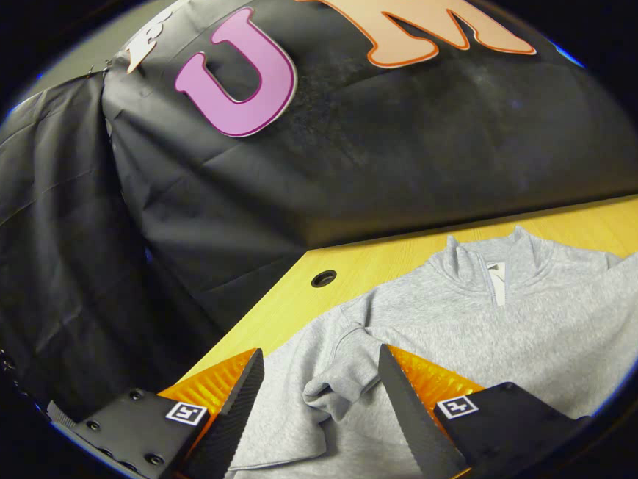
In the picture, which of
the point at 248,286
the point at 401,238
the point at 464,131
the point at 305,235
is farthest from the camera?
the point at 248,286

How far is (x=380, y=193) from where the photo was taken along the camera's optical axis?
440 millimetres

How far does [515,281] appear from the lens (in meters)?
0.211

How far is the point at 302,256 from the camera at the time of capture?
0.570m

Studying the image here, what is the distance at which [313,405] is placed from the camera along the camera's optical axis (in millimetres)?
188

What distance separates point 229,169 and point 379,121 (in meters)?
0.371

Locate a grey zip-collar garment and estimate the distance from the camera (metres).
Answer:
[509,327], 0.166 metres

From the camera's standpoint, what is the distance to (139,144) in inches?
19.85

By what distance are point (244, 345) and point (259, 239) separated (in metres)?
0.317

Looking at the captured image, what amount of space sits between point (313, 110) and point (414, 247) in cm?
34.6

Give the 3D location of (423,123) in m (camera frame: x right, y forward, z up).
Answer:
(0.183, 0.338, 0.236)

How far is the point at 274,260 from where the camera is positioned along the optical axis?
609 mm

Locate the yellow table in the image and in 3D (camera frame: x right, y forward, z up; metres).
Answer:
(377, 264), at (0.103, 0.406, -0.050)

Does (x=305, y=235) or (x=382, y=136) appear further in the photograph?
(x=305, y=235)

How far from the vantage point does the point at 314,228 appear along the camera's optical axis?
20.86 inches

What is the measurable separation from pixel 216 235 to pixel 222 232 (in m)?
0.027

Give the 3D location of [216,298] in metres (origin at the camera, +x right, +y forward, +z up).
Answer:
(-0.364, 0.747, -0.233)

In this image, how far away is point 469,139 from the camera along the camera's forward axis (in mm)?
318

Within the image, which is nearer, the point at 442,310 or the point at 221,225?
the point at 442,310
